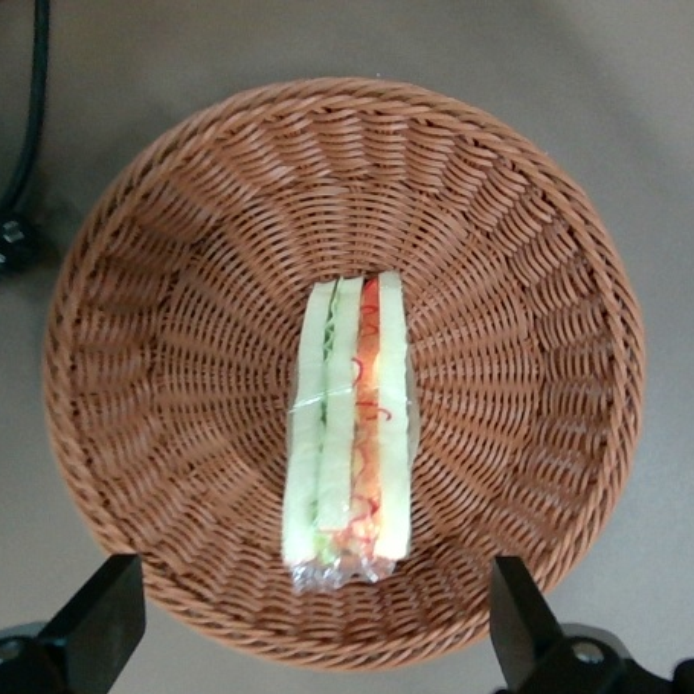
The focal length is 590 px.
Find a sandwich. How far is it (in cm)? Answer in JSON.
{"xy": [350, 444], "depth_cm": 24.5}
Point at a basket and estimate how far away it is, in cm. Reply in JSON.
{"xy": [147, 305], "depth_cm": 31.6}
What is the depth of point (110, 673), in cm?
12.9
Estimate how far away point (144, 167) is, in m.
0.273
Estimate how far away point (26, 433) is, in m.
0.344
